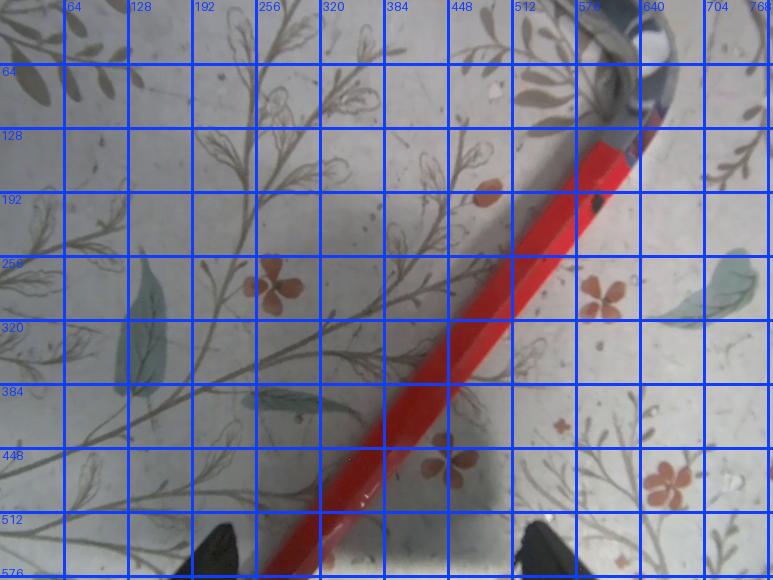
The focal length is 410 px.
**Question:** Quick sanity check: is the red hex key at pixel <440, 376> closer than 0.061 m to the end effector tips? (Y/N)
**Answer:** Y

